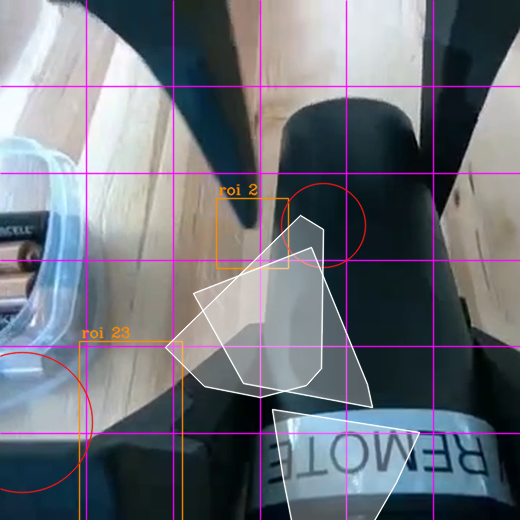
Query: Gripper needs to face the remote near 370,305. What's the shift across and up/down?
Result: Right 0 millimetres; up 19 millimetres
